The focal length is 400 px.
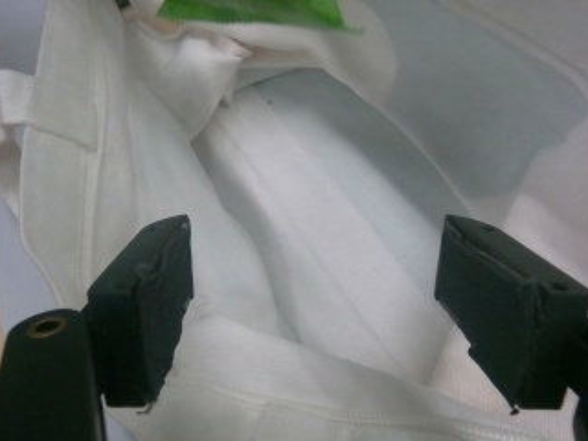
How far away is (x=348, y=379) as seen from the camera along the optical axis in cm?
12.7

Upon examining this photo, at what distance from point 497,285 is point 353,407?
0.054m

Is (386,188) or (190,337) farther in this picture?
(386,188)

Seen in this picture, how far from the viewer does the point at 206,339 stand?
0.124m

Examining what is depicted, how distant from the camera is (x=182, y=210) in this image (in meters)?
0.202

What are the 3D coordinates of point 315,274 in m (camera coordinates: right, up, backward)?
(0.011, -0.029, -0.216)

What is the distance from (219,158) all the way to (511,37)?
0.169 meters

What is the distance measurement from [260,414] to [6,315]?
0.663 ft

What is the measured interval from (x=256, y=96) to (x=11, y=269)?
193mm

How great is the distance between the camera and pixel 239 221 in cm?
23.5

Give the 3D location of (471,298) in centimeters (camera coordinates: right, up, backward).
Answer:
(3.8, -1.7, -8.6)

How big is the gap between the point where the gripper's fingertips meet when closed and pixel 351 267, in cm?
11.0

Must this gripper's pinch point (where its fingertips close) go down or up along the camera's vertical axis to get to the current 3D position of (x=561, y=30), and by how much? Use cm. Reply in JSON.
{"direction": "up", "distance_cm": 7.3}

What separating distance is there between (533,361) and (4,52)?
0.431m

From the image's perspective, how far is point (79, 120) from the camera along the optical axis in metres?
0.174

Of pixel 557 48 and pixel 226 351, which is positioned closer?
pixel 226 351

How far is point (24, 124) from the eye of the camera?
0.154 metres

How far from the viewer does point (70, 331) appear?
2.47 inches

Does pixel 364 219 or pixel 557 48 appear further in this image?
pixel 364 219

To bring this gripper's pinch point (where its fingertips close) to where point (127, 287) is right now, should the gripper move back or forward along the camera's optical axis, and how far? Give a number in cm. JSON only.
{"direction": "back", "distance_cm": 4.6}

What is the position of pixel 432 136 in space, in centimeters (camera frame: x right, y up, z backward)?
(7.6, 4.6, -22.2)

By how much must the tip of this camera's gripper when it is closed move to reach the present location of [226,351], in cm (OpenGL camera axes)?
(-2.5, -3.3, -0.8)

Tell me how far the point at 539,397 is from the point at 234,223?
0.517ft

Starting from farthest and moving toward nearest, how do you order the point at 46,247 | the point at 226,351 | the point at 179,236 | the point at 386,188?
the point at 386,188, the point at 46,247, the point at 226,351, the point at 179,236

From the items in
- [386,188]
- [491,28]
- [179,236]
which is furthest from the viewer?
[386,188]

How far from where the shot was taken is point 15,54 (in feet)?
1.092

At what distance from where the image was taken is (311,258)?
0.221 metres
